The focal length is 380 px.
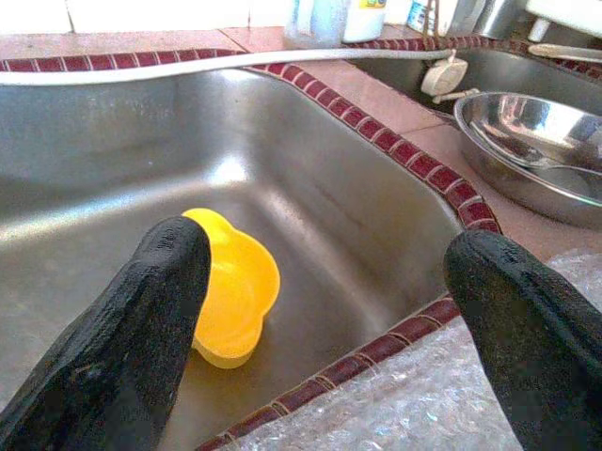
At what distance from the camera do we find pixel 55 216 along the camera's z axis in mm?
352

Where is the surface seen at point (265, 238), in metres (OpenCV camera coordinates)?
(-0.041, 0.013, 0.395)

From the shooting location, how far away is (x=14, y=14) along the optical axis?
0.324 m

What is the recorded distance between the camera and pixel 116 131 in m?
0.344

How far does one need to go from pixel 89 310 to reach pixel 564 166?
34.8 cm

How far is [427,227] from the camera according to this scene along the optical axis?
0.897 feet

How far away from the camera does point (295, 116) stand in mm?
367

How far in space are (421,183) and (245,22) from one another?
0.310 m

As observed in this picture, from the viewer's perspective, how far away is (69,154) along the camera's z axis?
0.334 meters

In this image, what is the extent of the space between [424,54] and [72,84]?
16.26 inches

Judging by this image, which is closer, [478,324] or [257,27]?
[478,324]

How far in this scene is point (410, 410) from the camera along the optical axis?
128 mm

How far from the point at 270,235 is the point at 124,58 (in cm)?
21.2

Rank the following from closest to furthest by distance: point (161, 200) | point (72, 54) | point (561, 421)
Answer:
point (561, 421) < point (72, 54) < point (161, 200)

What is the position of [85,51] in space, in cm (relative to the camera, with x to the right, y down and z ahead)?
(-19.4, -15.4, 32.8)

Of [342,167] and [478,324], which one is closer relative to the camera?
[478,324]

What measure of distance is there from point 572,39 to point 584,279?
607 millimetres

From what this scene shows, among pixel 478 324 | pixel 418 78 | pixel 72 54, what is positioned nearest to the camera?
pixel 478 324

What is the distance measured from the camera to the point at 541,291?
0.231ft

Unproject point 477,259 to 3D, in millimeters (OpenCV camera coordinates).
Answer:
(40, 8, 88)

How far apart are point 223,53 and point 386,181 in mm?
211

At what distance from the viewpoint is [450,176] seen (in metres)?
0.267

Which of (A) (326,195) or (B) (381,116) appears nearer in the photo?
(B) (381,116)
